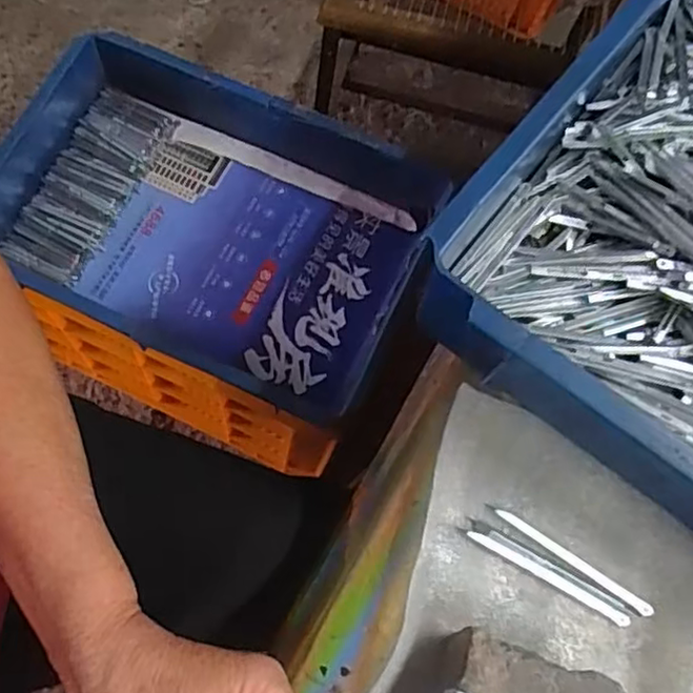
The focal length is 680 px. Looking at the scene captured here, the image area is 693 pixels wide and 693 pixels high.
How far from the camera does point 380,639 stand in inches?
13.81

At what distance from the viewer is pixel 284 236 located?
714 millimetres

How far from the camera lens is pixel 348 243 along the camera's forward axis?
28.50 inches

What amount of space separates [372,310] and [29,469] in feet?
1.49

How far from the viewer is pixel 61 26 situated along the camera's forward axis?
1064 millimetres

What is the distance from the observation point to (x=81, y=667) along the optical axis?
251 millimetres

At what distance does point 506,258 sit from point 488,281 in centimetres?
1.6

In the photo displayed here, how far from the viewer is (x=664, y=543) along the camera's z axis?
383 mm

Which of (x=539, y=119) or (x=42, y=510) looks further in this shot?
(x=539, y=119)

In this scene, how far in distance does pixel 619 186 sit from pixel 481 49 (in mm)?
434

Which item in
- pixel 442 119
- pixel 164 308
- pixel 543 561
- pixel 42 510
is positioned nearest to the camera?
pixel 42 510

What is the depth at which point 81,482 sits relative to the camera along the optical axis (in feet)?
0.97

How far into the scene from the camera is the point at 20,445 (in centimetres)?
27.9

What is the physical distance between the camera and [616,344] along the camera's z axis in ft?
1.31

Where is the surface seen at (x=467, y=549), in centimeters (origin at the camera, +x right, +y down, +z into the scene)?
(6.0, 10.7, 36.7)

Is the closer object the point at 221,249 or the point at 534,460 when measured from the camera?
the point at 534,460

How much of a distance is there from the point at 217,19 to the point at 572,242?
2.859 feet

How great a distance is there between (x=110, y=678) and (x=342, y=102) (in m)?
0.93

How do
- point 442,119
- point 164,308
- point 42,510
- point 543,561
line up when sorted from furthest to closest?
point 442,119, point 164,308, point 543,561, point 42,510

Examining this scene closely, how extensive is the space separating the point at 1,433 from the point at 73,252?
428mm

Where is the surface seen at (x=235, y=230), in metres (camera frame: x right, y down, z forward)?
(-0.120, -0.119, 0.704)

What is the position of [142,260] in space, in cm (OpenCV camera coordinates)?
(-21.4, -8.9, 68.3)

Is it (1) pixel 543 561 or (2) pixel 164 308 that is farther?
(2) pixel 164 308
